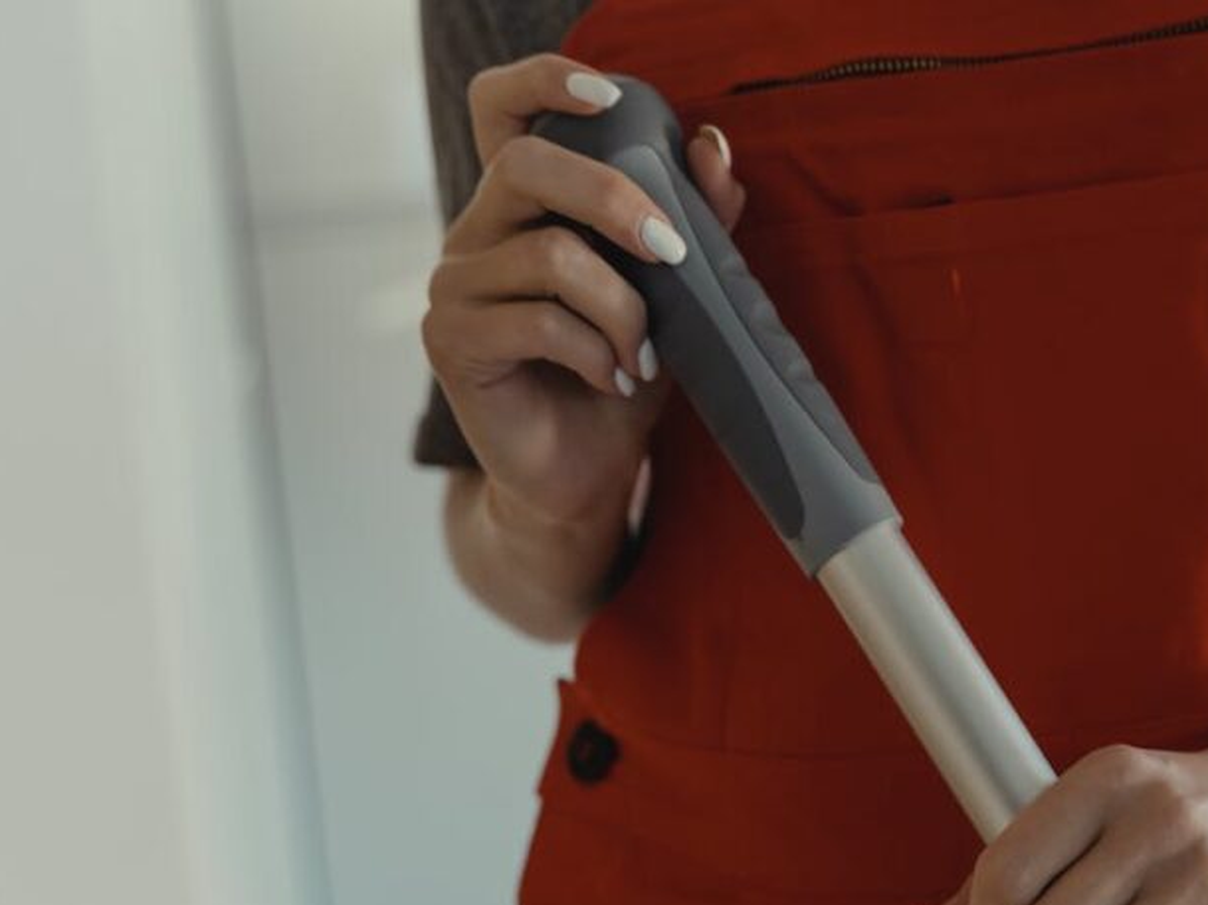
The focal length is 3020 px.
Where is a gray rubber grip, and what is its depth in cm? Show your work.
Location: (729, 341)
Edges: (604, 113), (842, 545)
Size in pixels = √((842 - 604)² + (545 - 113)²) = 493 px
Real size ≈ 16.4 cm
Distance from the camera = focal length · real size / size in pixels = 3020 · 16.4 / 493 = 100.5 cm
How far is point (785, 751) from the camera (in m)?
1.089
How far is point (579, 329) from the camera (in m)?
1.011
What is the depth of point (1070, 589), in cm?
107.0
